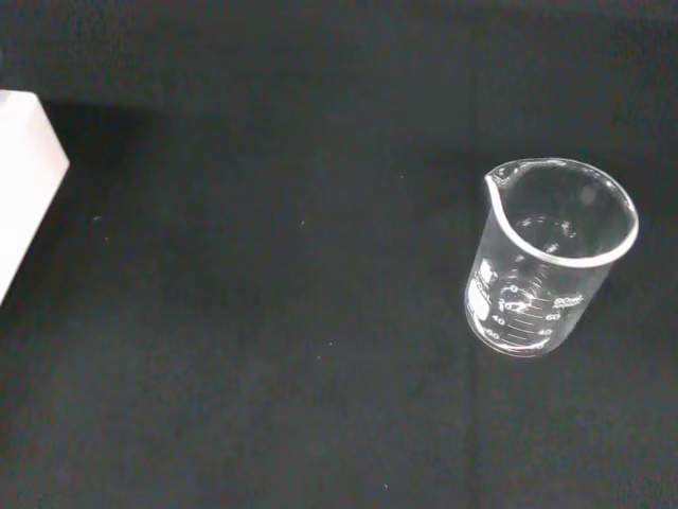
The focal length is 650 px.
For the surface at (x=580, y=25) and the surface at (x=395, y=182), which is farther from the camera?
The surface at (x=580, y=25).

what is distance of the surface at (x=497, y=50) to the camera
435 millimeters.

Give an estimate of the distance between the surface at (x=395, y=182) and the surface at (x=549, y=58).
155 millimeters.

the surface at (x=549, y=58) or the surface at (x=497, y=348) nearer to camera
The surface at (x=497, y=348).

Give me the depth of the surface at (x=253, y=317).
308 millimeters.

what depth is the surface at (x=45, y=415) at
277 millimeters.

